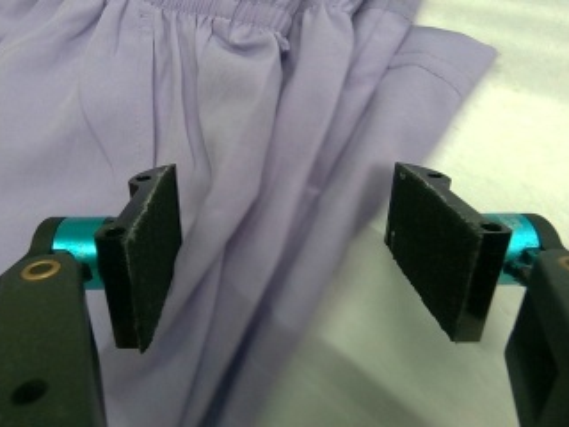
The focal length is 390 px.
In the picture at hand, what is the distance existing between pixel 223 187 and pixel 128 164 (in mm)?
46

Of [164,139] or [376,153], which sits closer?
[376,153]

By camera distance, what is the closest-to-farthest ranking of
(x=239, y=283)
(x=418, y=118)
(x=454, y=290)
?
(x=454, y=290) → (x=239, y=283) → (x=418, y=118)

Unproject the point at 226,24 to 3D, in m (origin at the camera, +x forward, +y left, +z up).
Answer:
(0.127, 0.019, 0.063)

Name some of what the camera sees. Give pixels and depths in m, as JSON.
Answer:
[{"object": "shorts", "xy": [233, 141], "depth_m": 0.098}]

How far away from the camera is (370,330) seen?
0.099 meters

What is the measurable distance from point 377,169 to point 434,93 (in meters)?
0.038

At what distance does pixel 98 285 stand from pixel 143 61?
0.095m

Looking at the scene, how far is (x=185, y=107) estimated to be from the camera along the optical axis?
124 mm

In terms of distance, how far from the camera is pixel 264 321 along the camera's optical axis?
3.89 inches

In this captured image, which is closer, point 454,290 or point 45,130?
point 454,290

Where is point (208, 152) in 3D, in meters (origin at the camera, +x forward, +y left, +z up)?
(0.104, 0.021, 0.017)

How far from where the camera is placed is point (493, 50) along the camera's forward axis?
0.418 feet

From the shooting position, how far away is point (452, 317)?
0.073m

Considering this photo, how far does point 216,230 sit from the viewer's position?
3.78 inches

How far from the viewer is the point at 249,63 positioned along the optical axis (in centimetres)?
11.0

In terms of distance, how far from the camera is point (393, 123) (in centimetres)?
10.9

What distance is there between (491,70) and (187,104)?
9.6cm
